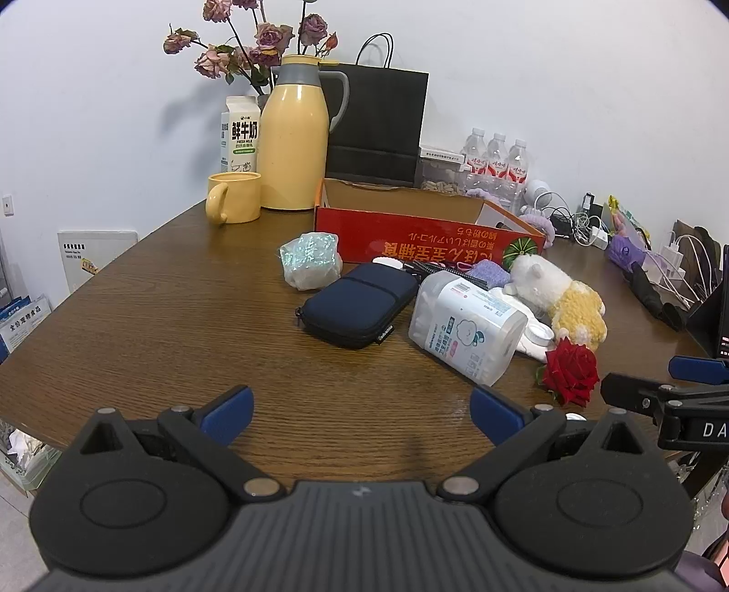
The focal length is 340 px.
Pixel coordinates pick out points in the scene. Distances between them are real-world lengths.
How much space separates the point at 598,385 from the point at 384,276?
0.247 m

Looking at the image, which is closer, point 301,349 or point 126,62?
point 301,349

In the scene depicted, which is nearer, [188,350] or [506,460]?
[506,460]

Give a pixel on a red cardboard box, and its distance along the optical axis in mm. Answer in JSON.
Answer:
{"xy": [428, 239], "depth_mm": 425}

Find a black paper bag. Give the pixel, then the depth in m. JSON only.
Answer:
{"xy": [375, 127], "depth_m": 0.691}

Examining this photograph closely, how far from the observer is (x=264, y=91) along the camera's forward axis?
651 millimetres

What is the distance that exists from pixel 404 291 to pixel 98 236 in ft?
3.659

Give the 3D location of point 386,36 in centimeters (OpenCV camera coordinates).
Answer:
(6.0, -67.0, 65.5)

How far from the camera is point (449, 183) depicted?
737mm

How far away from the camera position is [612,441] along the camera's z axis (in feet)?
0.250

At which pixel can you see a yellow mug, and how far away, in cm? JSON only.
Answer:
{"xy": [232, 197], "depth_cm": 51.3}

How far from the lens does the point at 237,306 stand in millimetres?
318

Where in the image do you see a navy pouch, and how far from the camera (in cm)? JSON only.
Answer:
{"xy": [359, 305], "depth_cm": 29.6}

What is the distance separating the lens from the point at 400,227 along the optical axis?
0.412 metres

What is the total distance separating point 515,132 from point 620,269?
17.95 inches

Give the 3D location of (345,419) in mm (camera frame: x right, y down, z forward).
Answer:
(-11, 76, 216)

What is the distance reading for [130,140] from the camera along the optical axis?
2.477 ft

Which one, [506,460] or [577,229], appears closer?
[506,460]

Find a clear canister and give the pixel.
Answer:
(466, 329)

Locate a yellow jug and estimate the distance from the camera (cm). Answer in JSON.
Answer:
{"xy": [294, 141], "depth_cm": 56.8}

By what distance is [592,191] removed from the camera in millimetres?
846

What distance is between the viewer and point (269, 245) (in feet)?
1.536

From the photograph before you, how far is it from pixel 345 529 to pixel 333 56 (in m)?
0.920
